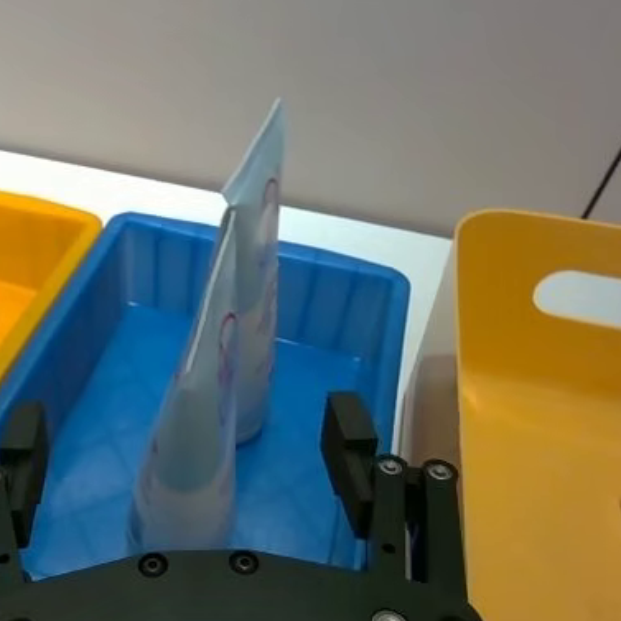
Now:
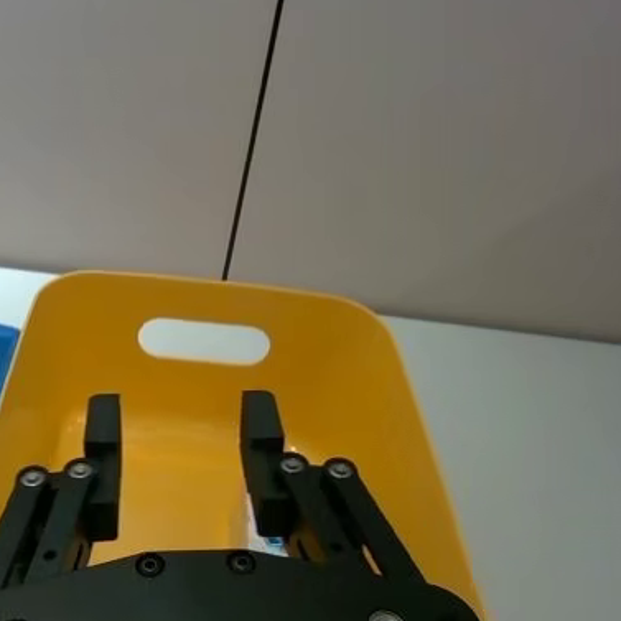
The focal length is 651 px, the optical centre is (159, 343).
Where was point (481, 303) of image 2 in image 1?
out of view
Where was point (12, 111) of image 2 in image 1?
[378, 38]
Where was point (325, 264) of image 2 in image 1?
out of view
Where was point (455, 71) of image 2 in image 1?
out of view
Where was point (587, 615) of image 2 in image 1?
out of view
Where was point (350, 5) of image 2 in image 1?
out of view
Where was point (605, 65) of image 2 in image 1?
out of view
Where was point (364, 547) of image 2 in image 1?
on the gripper
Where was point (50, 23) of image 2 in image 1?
out of view
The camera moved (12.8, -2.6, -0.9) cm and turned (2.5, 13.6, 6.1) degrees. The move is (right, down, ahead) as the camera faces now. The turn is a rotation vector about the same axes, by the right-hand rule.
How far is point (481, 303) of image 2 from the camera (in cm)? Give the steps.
Match in image 1: out of view, so can't triangulate
Depth ≈ 57.8 cm
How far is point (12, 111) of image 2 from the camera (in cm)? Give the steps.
Match in image 1: (378, 38)
Lens distortion: small
Corrected for the turn = (378, 38) rotated by (-2.5, -13.6, -6.1) degrees = (184, 72)
Disparity in x = 184 − 12 = 172 px
Pixels from centre = 184 − 159 = 25 px
Depth = (focal length × move right − pixels from centre × move ahead) ÷ disparity = (651 × 12.8 − 25 × (-0.9)) ÷ 172 = (8332.8 − (-22.5)) ÷ 172 = 8355.3 ÷ 172 = 48.6 cm
